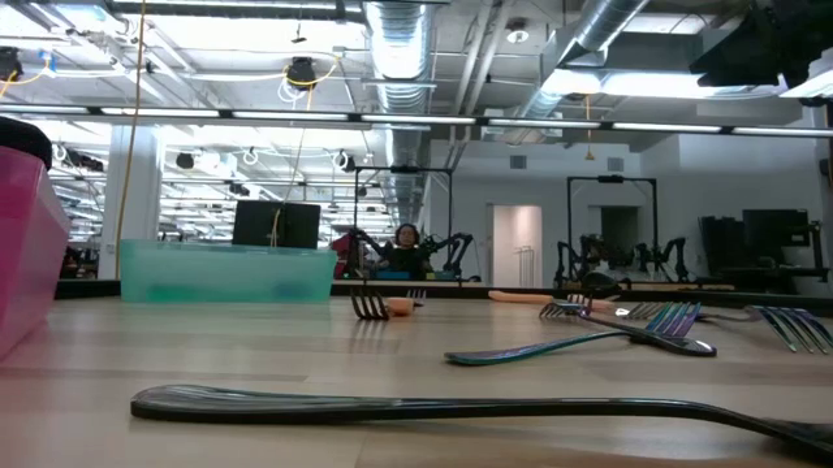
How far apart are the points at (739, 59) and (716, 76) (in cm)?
7.2
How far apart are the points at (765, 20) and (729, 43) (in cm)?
3.8
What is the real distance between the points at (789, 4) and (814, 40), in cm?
7.2
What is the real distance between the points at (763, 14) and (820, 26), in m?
0.055
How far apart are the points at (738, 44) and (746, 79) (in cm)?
6.9
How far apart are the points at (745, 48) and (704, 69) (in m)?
0.038
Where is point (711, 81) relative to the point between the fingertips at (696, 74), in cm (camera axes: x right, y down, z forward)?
2.4, 0.4, 1.0
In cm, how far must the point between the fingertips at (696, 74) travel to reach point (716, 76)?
2.9
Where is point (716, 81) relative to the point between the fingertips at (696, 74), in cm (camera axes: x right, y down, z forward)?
2.8, 0.5, 0.7
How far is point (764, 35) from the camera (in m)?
0.409
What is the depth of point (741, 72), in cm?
49.2
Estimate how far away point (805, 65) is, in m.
0.474
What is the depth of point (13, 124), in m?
0.202
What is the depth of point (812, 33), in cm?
41.3
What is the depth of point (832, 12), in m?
0.401
